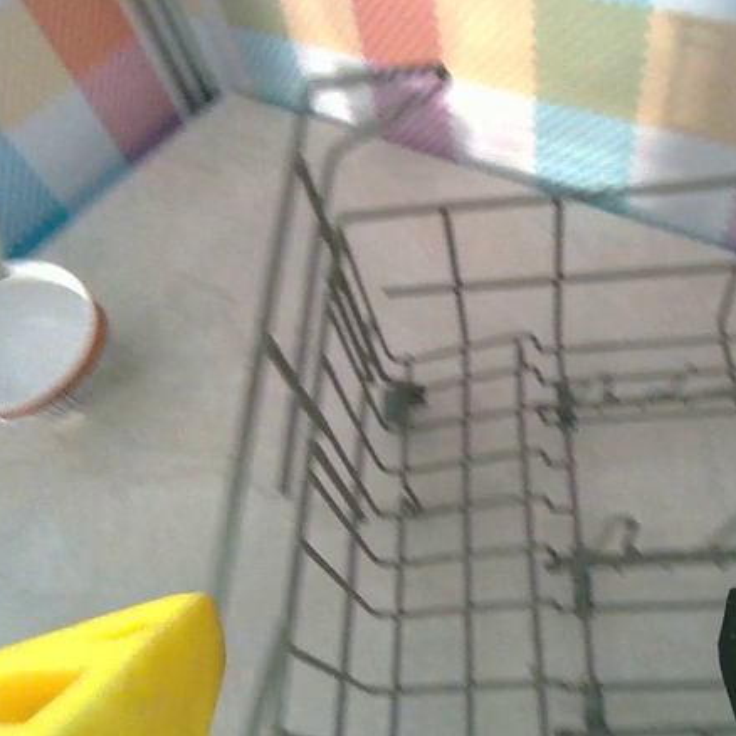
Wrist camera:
the dish rack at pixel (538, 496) side relative to gripper (left/right)	right
the dish rack depth along approach from the jaw tips	27.9 cm
